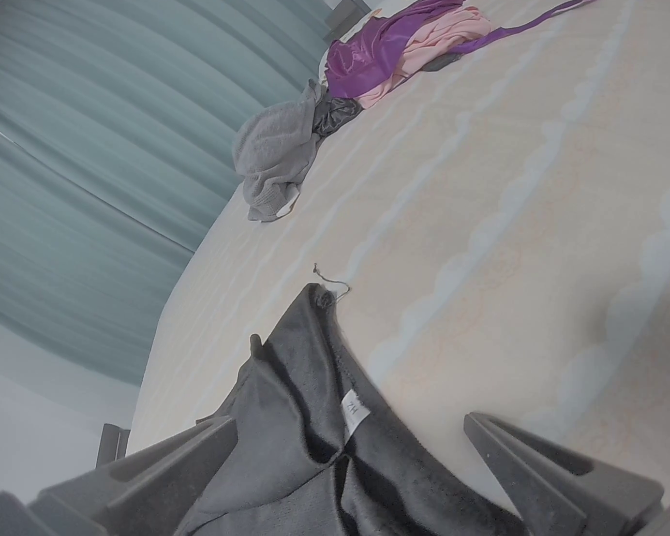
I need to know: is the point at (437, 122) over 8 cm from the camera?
yes
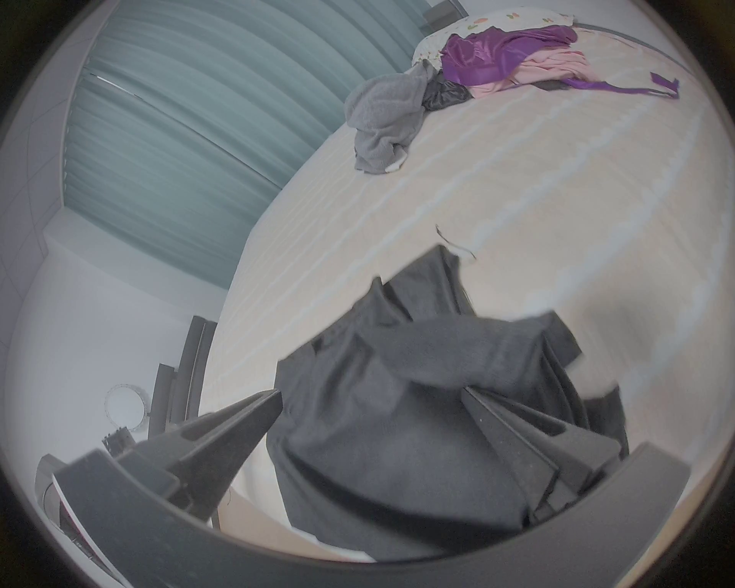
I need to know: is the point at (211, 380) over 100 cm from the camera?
no
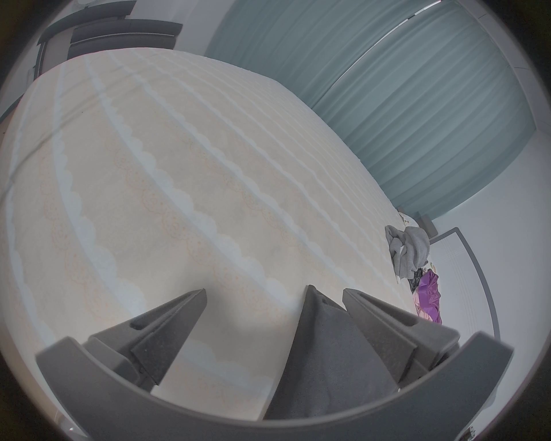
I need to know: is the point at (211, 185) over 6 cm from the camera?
yes
